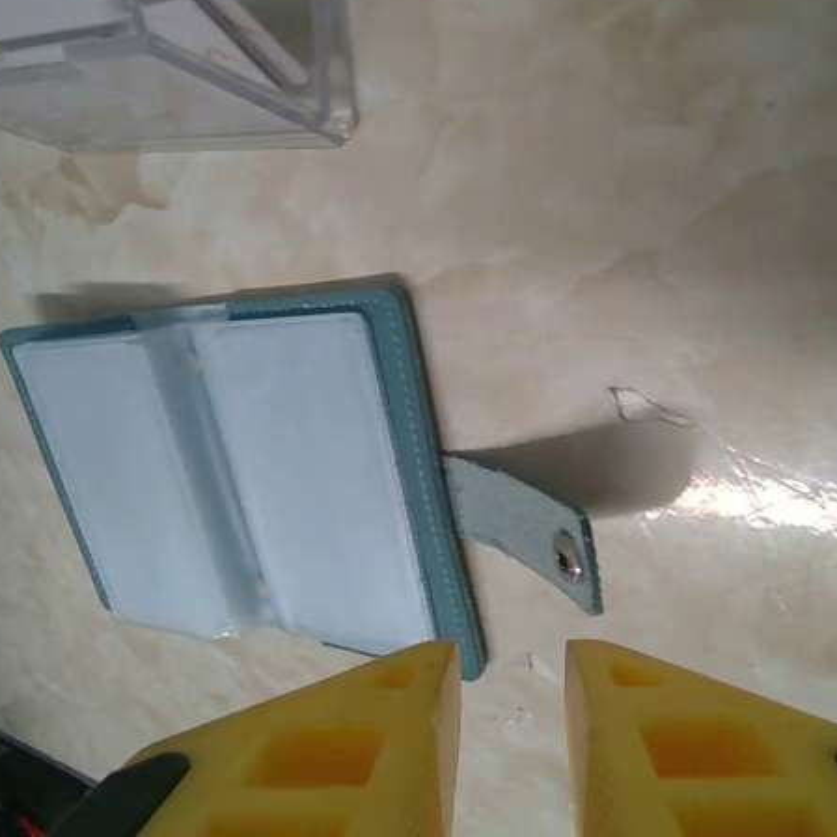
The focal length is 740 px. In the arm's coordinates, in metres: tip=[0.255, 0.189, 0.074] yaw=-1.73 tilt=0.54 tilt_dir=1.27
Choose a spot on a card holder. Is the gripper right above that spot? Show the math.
Card holder: at (232, 483)
Spot straight below the gripper: (680, 469)
Error right in the image ≈ -0.124 m
Error up in the image ≈ -0.031 m
Image right, in the arm's axes = (cos(yaw), sin(yaw)) = (cos(-1.73), sin(-1.73)) = (-0.159, -0.987)
Image up, in the arm's axes = (-sin(yaw), cos(yaw)) = (0.987, -0.159)
Move = error right × image right + error up × image up = -0.124 × (-0.159, -0.987) + (-0.031) × (0.987, -0.159) = (-0.011, 0.127) m
New position = tip + move = (0.255, 0.189) + (-0.011, 0.127) = (0.244, 0.316) m
Length of the move = √((-0.011)² + 0.127²) = 0.127 m
Lined up (within 0.02 m)? 0.127 ≥ 0.02, so no
